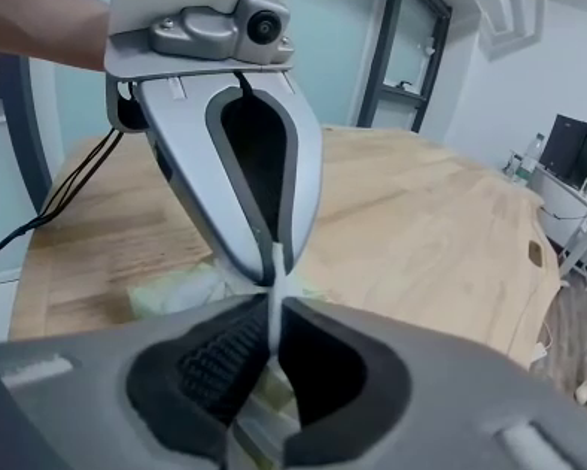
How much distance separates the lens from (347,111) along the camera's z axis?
132.1 cm

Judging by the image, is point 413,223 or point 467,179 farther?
point 467,179

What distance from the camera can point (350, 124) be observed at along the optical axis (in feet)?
4.653

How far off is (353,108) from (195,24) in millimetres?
1519

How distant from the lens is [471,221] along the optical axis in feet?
1.286

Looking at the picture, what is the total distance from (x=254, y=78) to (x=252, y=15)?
0.036 m

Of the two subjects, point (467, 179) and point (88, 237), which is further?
point (467, 179)

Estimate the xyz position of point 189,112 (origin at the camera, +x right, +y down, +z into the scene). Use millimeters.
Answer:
(-51, -59, 93)

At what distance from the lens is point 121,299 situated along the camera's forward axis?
0.527ft

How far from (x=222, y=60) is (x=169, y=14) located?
4.2 centimetres

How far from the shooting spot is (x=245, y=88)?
109 mm

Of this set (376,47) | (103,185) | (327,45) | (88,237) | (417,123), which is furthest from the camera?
(417,123)

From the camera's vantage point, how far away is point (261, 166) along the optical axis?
12.7cm

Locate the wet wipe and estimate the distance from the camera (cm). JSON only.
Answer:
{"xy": [274, 291], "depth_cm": 10.7}

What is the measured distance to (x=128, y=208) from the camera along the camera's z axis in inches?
9.56

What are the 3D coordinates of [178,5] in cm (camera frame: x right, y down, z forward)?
(-6.1, -12.1, 7.3)

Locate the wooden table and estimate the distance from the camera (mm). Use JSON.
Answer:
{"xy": [431, 229], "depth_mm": 345}

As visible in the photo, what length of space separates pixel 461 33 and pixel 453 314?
2.368 meters

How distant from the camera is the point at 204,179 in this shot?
0.097 m

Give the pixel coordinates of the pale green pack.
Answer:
[172,291]
